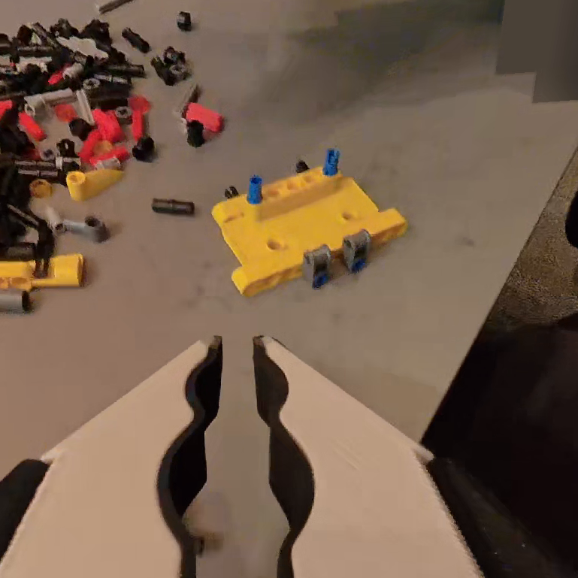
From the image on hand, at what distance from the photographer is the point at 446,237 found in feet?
0.815

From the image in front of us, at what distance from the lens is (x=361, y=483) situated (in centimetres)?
8.8

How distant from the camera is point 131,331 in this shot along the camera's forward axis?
0.207m

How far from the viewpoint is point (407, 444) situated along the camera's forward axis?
0.098 meters

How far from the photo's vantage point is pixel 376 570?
0.237ft

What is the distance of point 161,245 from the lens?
234mm
